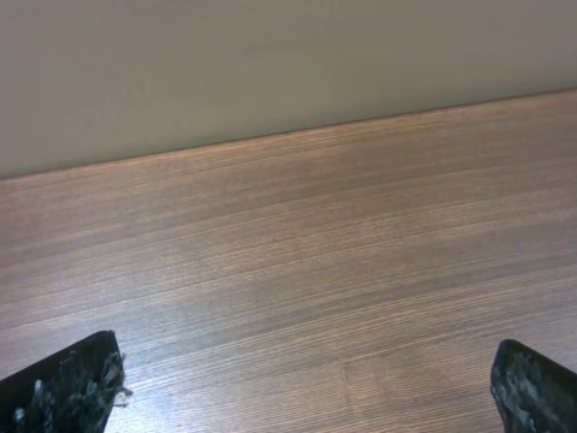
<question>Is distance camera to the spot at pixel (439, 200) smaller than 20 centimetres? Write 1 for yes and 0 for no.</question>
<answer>0</answer>
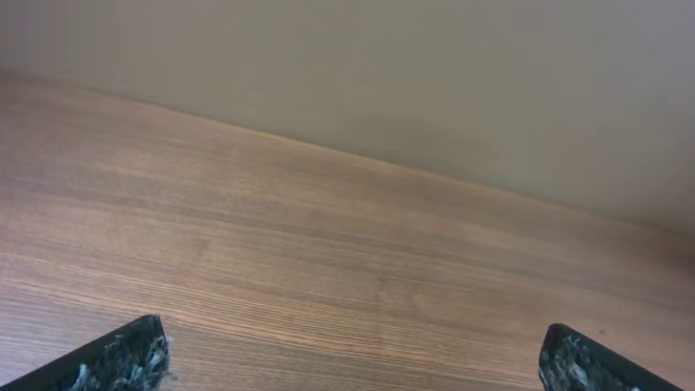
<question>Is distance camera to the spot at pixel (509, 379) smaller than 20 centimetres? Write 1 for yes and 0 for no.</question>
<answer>0</answer>
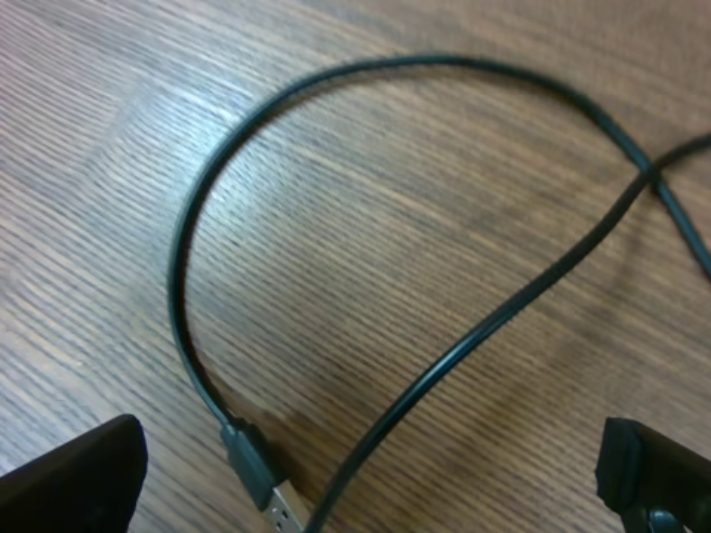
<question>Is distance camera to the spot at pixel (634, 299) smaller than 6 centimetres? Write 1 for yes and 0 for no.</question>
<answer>0</answer>
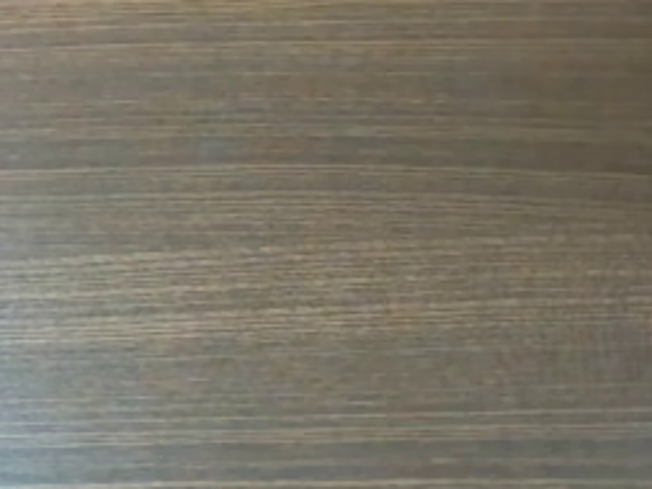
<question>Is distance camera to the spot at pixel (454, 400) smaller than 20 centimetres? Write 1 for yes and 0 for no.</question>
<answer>0</answer>
